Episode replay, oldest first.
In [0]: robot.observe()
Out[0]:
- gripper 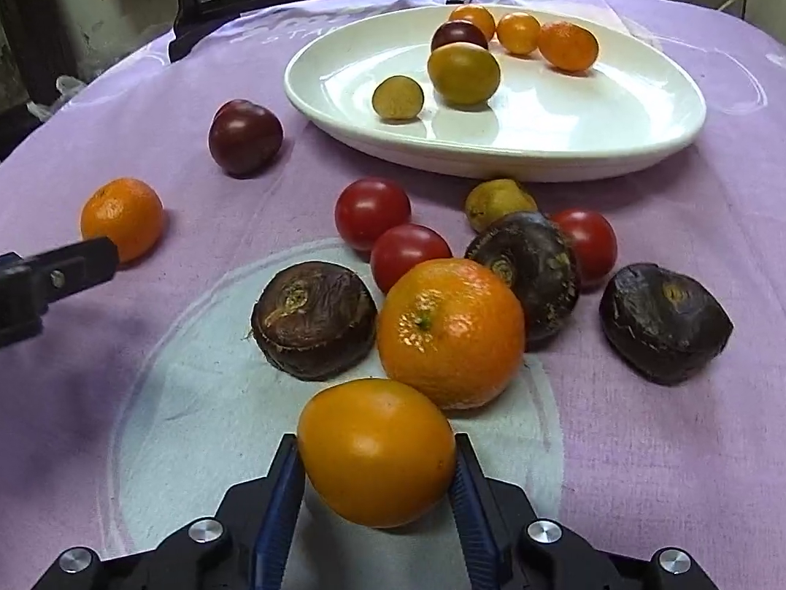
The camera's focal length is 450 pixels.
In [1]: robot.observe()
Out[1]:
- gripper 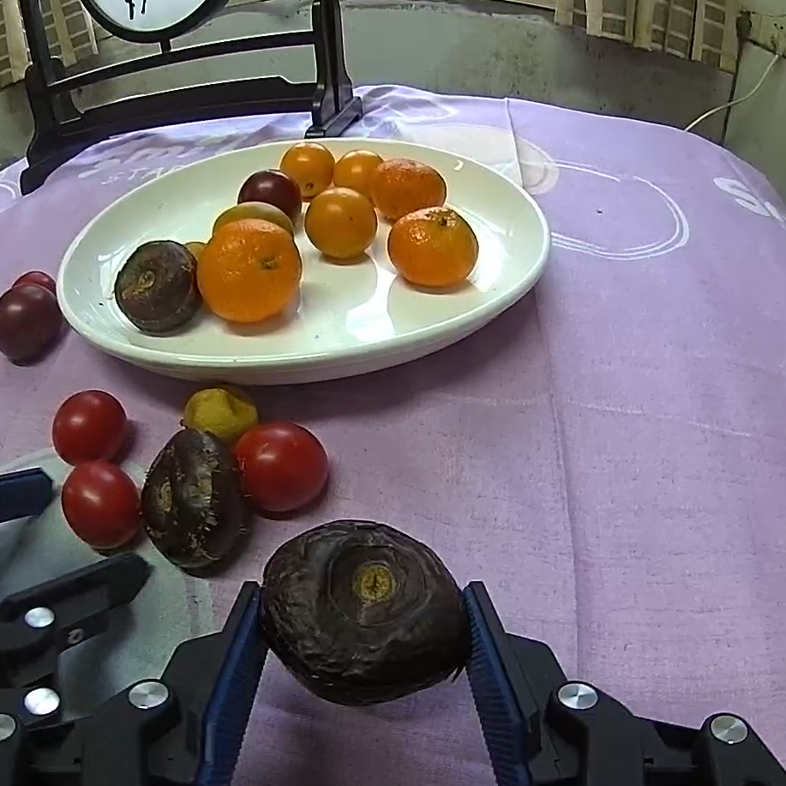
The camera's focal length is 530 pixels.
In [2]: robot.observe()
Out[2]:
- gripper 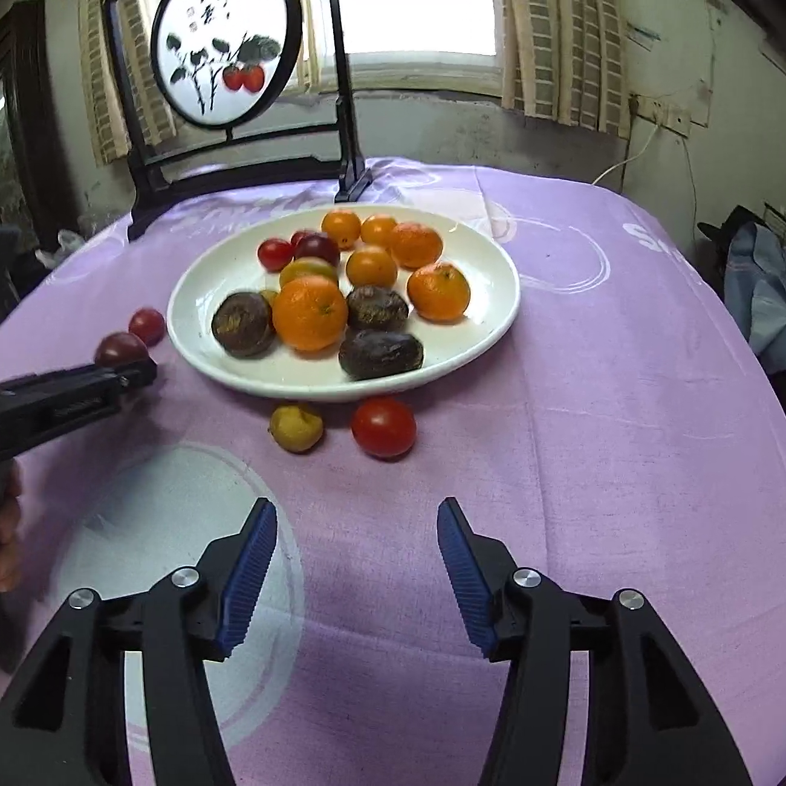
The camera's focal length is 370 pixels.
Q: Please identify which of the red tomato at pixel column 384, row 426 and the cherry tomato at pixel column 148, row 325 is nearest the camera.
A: red tomato
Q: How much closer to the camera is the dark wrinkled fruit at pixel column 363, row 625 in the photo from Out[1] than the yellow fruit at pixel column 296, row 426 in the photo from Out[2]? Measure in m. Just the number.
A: 0.076
